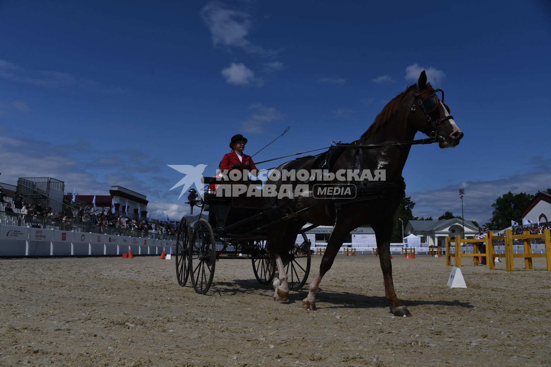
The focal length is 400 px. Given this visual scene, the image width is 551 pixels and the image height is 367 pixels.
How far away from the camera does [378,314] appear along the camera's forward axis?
5.21m

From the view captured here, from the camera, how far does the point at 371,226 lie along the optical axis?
5836 millimetres

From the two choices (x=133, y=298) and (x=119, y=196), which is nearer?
(x=133, y=298)

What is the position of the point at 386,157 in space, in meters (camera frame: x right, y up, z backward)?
(1.49, 0.34, -5.29)

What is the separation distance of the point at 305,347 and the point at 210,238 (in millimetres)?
4594

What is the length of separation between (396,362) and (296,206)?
350cm

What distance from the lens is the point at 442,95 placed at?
5.17 m

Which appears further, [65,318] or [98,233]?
[98,233]

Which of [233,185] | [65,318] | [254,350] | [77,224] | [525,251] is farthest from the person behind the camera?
[77,224]

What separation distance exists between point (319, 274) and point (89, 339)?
3119 millimetres

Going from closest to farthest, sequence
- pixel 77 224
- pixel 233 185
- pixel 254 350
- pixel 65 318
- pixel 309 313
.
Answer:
pixel 254 350
pixel 65 318
pixel 309 313
pixel 233 185
pixel 77 224

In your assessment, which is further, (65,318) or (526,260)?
(526,260)

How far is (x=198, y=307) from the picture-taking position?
564 cm

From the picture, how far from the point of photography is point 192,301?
6.21 metres

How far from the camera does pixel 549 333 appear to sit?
398 centimetres

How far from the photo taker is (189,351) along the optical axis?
3.33 meters

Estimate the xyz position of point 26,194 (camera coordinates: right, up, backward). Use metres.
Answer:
(-16.47, -0.75, -26.23)

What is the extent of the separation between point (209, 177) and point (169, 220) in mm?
49120

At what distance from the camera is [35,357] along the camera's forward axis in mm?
3035

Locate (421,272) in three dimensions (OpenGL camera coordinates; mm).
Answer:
(4781, -2923, -12953)

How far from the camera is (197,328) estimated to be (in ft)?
13.8

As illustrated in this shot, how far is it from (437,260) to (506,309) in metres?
21.9

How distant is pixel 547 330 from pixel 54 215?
2416cm
